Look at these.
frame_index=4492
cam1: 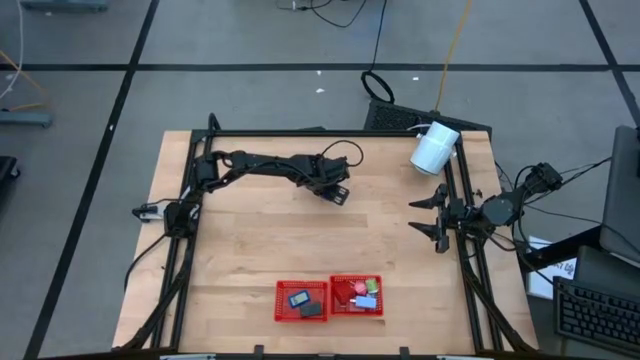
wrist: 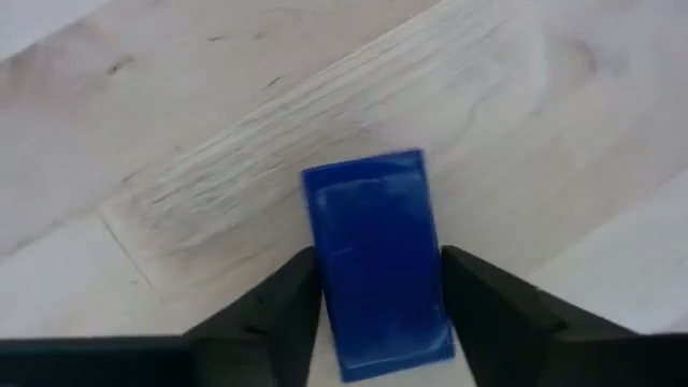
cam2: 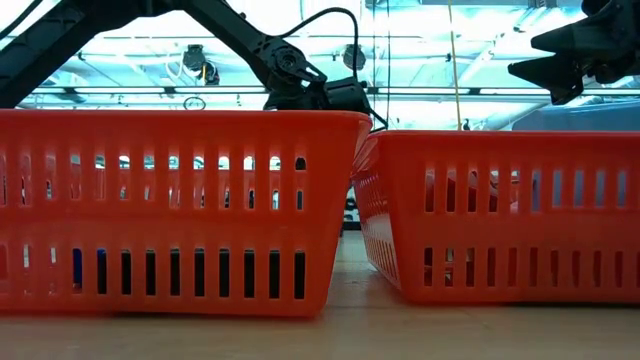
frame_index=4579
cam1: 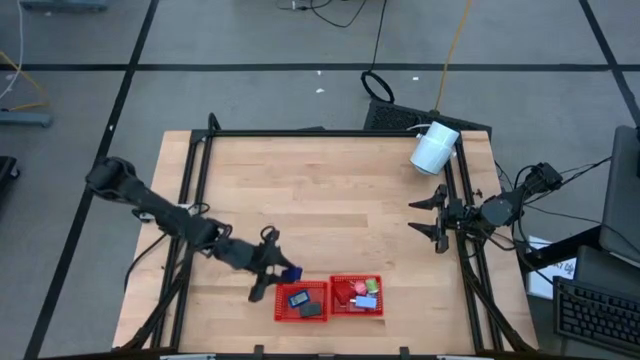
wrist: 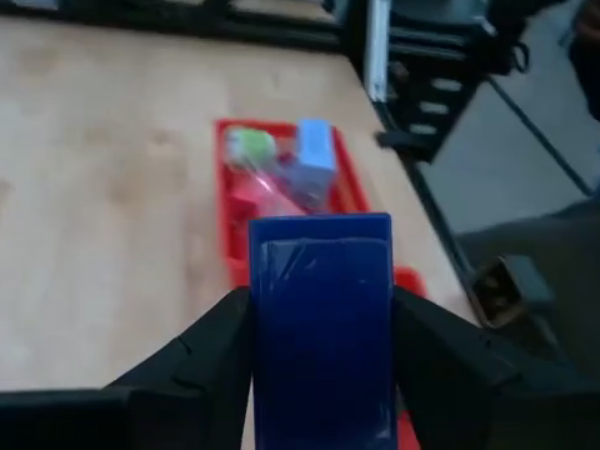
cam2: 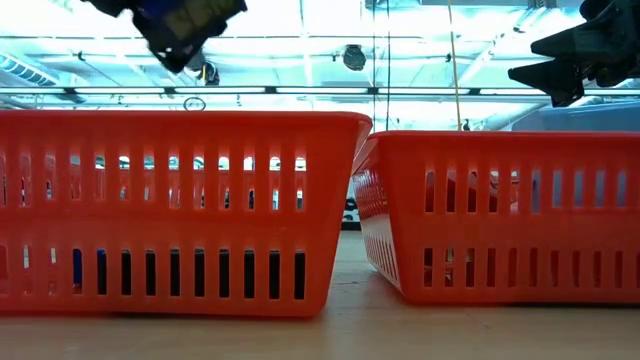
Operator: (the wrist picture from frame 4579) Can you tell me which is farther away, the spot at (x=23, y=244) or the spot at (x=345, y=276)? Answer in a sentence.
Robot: The spot at (x=23, y=244) is more distant.
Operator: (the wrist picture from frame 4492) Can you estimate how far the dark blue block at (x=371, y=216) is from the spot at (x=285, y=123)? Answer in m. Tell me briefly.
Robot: ~0.033m
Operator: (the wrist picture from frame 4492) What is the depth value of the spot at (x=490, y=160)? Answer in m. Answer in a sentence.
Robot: I'd estimate 0.098m.
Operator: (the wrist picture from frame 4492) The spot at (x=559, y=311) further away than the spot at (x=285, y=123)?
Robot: nope
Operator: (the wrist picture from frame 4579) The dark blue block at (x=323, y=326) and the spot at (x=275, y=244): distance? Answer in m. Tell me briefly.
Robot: Just about 0.021m.
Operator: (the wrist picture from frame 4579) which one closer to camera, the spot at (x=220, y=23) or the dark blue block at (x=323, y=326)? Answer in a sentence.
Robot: The dark blue block at (x=323, y=326) sits closer.
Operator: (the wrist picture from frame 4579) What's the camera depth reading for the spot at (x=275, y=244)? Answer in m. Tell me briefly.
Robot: Estimated at 0.090m.
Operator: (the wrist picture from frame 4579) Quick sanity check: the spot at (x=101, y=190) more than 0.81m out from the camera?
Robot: nope
